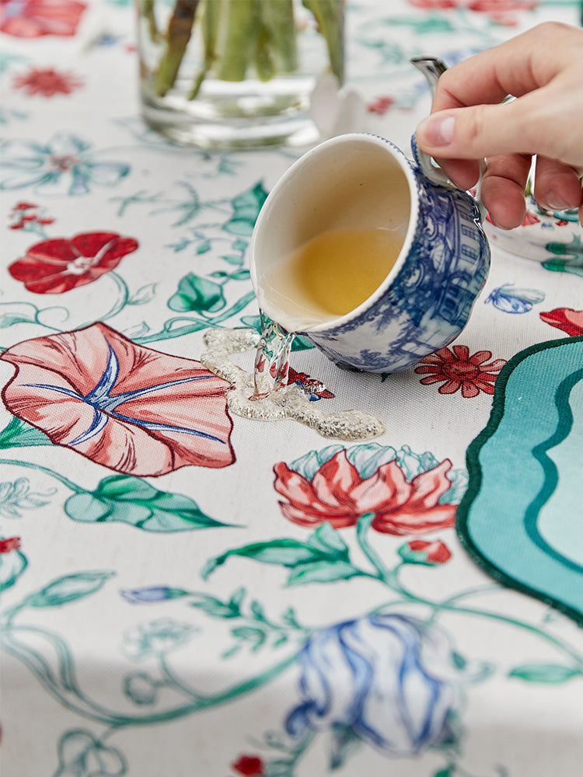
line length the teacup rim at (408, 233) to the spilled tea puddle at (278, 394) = 3.4 inches
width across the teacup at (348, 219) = 3.0 inches
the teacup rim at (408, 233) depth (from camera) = 17.7 inches
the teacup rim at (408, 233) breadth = 2.8 inches
